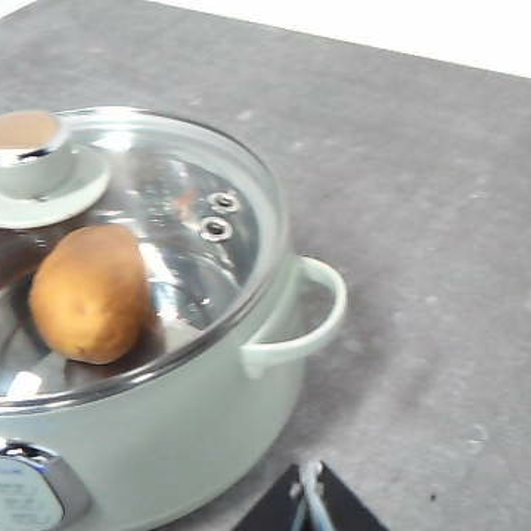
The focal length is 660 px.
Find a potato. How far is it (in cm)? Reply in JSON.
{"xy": [92, 301], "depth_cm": 36.7}
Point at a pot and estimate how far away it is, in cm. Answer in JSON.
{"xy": [3, 435], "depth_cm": 28.1}
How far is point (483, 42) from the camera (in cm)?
72.2
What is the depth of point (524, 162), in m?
0.611
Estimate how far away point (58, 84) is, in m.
0.743
